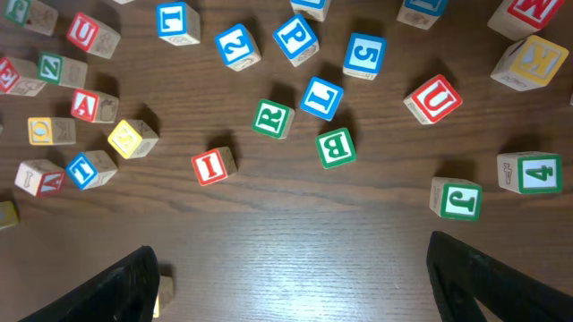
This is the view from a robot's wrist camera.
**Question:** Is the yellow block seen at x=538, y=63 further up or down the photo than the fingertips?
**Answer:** The yellow block seen at x=538, y=63 is further up in the photo.

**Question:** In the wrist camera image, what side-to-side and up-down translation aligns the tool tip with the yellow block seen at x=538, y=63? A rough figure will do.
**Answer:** The move is 19 centimetres right and 5 centimetres up.

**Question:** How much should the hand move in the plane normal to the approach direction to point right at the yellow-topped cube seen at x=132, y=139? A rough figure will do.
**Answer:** To center the yellow-topped cube seen at x=132, y=139 on the tool axis, the gripper moves 15 centimetres left and 3 centimetres down.

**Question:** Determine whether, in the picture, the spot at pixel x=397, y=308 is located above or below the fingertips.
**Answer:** In the picture, the spot at pixel x=397, y=308 is below the fingertips.

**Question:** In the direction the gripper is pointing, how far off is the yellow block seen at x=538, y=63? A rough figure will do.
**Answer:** 16 centimetres more.

